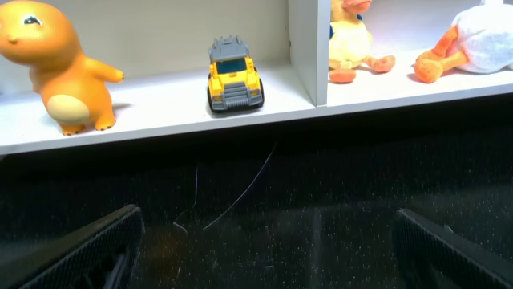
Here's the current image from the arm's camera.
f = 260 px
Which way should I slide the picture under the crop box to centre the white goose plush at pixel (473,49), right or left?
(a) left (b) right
a
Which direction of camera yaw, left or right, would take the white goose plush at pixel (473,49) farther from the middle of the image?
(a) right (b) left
b
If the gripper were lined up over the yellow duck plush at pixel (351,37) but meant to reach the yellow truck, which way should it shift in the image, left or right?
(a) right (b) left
b
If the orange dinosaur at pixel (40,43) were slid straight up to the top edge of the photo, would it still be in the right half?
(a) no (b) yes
a
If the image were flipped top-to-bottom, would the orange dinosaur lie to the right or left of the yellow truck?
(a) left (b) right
a
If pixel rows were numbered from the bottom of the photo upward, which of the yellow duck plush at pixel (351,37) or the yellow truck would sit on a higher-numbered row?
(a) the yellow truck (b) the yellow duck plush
b
